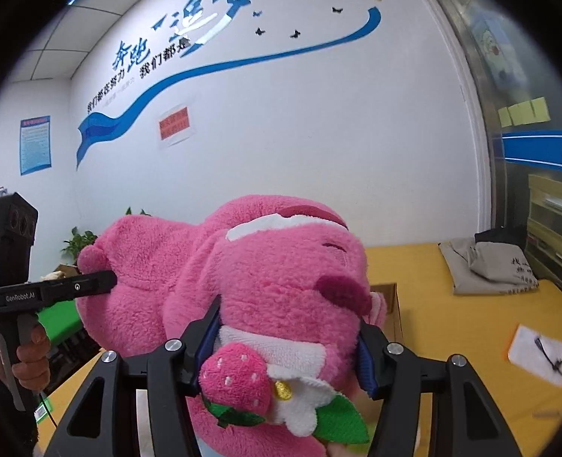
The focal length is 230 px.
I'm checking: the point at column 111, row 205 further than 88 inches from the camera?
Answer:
no
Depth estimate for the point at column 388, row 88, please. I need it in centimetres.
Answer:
70.5 centimetres
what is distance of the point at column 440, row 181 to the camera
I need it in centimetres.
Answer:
73.8 centimetres
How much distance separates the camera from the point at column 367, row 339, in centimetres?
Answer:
7.7 centimetres
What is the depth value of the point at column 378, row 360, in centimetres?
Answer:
6.5 centimetres
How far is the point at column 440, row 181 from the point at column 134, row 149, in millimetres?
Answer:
1689 millimetres
